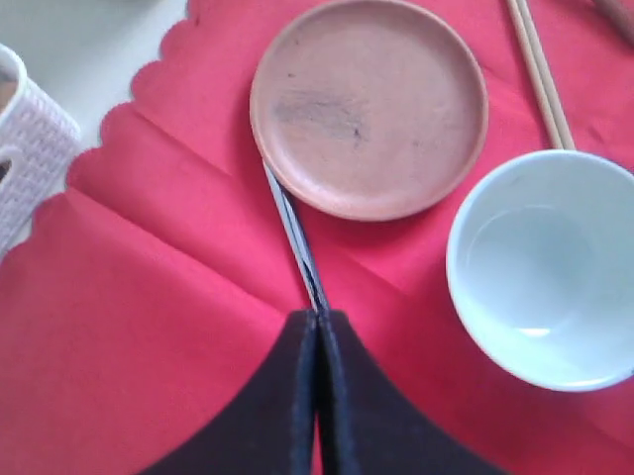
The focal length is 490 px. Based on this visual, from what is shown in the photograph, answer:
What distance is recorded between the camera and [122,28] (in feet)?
1.069

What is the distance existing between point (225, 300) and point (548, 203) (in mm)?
203

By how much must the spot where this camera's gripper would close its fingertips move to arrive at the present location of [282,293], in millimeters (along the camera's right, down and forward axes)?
(-22, 16, 181)

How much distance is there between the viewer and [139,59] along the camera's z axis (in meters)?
0.323

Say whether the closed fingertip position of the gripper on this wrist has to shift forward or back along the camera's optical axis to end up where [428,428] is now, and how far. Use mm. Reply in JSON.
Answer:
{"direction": "back", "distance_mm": 50}

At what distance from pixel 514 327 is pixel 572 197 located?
8.3 centimetres

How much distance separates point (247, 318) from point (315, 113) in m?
0.136

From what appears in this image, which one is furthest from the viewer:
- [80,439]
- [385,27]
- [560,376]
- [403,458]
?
[385,27]

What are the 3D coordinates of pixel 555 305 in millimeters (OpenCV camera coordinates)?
(145, 54, 297)

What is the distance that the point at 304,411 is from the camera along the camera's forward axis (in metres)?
0.075

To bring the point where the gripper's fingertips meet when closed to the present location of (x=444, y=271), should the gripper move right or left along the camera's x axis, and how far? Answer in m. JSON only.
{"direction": "right", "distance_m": 0.079}

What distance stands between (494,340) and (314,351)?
0.208 meters

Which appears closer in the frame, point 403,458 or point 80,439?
point 403,458

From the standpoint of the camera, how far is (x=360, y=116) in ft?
1.028

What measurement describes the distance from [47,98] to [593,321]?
330 millimetres

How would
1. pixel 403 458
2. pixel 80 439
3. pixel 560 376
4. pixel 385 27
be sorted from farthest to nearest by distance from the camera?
1. pixel 385 27
2. pixel 80 439
3. pixel 560 376
4. pixel 403 458

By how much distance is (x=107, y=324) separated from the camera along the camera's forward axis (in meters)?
0.293

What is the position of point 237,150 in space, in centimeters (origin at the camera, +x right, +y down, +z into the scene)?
(-5.0, -4.1, 31.2)

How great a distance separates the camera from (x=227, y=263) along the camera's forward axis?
0.302 meters

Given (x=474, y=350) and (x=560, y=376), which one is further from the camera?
(x=474, y=350)

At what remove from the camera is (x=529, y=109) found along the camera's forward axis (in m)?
0.327

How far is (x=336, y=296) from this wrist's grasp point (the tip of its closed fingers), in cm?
18.3

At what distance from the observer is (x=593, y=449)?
28.8cm

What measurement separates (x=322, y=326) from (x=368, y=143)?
0.219 meters

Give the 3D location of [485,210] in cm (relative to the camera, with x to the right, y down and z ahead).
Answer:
(10.0, -0.3, 28.5)

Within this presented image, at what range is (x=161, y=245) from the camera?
0.986 feet

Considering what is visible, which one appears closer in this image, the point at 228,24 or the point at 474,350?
the point at 474,350
